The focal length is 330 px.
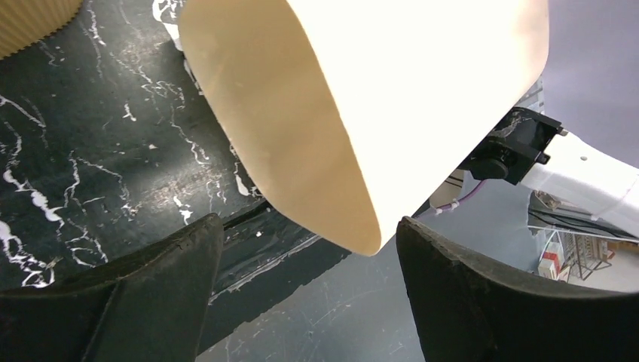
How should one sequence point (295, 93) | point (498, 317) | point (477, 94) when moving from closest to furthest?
point (498, 317), point (295, 93), point (477, 94)

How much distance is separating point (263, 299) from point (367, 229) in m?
0.24

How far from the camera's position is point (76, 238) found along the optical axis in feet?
0.94

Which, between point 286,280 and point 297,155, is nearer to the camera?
point 297,155

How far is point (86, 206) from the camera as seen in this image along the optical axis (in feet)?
0.94

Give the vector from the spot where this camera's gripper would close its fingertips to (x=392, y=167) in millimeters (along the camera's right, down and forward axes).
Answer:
(49, -27, 44)

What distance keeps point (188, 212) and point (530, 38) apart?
35.3 centimetres

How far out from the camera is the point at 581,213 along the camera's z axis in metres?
0.62

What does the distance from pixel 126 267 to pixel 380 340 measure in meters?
0.51

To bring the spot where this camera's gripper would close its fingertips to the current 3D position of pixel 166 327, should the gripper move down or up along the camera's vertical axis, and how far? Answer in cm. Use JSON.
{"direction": "down", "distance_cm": 2.5}

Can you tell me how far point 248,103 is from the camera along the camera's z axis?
0.24 meters

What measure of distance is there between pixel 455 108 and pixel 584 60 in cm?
51.0

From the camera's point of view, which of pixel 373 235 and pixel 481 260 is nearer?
pixel 481 260

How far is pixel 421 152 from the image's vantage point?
0.682 ft

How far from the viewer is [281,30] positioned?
0.16m

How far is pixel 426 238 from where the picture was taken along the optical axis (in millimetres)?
116

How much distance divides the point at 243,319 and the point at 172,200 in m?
0.17

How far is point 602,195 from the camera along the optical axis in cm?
34.3

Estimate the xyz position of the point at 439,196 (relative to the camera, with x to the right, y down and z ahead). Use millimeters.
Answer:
(204, 20, 527)

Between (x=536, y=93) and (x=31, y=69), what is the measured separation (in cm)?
75.0

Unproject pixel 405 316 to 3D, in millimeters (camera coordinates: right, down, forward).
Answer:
(152, 219, 539)

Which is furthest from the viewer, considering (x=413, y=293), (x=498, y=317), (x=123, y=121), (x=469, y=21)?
(x=123, y=121)

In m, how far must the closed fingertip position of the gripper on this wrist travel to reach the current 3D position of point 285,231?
0.25

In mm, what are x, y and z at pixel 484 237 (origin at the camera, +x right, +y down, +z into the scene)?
(327, 101, 620)

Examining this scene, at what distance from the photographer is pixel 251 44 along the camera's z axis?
191 millimetres

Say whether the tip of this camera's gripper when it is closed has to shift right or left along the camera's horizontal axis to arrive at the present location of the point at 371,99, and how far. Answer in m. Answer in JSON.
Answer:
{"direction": "right", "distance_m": 0.033}

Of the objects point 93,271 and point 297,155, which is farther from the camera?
point 297,155
